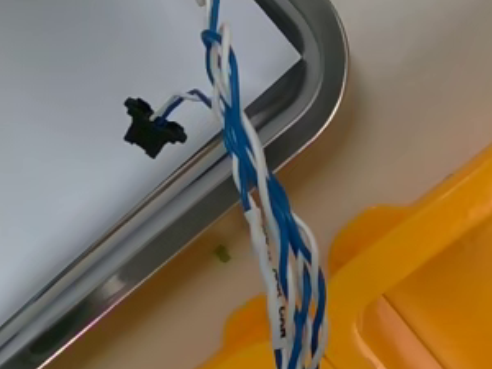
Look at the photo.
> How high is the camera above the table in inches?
11.0
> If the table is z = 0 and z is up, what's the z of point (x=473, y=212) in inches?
2.6
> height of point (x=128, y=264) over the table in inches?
1.2
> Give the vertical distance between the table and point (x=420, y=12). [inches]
0.0
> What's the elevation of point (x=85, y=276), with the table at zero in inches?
0.7
